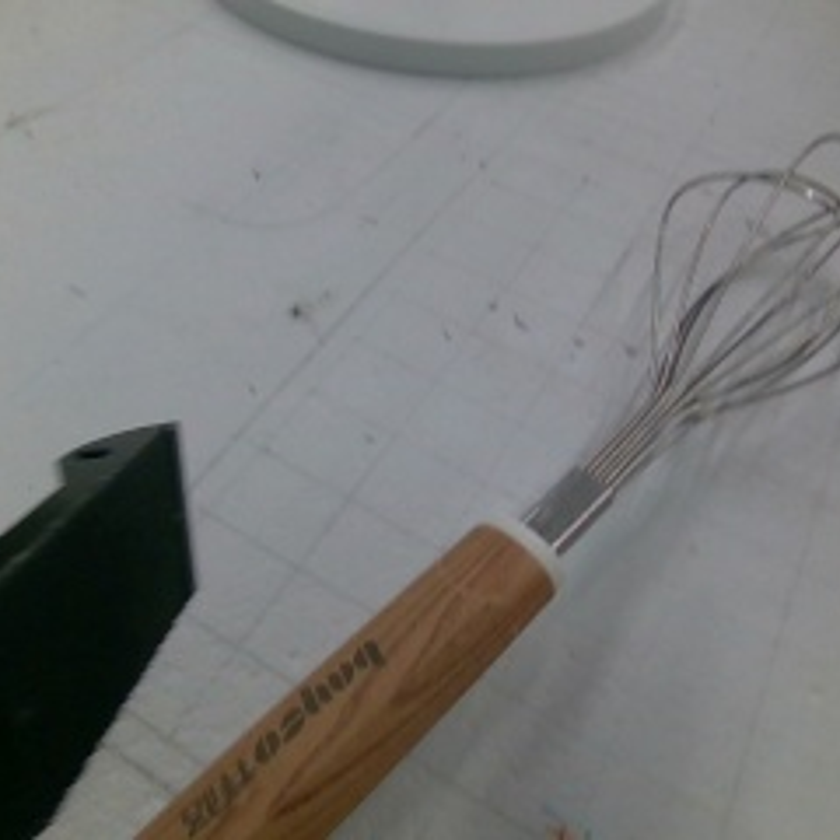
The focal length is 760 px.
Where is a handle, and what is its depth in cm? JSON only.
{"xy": [407, 673], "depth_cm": 12.7}
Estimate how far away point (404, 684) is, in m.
0.126
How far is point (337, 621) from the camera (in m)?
0.154
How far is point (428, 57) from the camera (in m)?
0.269
